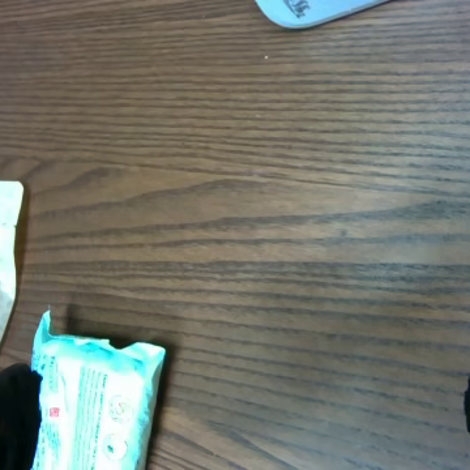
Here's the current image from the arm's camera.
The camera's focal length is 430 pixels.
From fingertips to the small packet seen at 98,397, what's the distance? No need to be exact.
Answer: 14 centimeters
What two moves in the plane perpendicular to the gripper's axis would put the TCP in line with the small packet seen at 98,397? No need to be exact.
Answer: left 8 centimeters, down 8 centimeters
